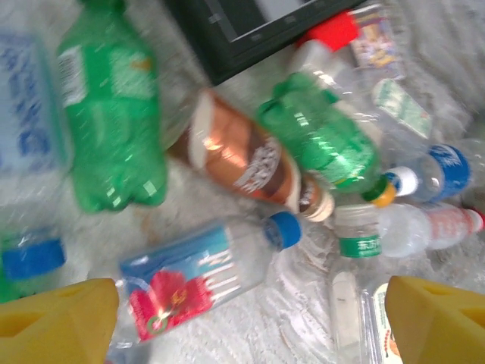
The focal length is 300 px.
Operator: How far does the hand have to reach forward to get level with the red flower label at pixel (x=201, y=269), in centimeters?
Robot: Approximately 9 cm.
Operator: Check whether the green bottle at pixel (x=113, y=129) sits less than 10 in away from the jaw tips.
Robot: Yes.
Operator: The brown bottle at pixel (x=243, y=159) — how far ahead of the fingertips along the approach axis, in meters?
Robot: Approximately 0.13 m.
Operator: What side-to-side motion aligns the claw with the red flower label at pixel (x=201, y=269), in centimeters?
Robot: Left by 3 cm.
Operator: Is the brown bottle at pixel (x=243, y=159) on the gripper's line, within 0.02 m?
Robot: Yes.
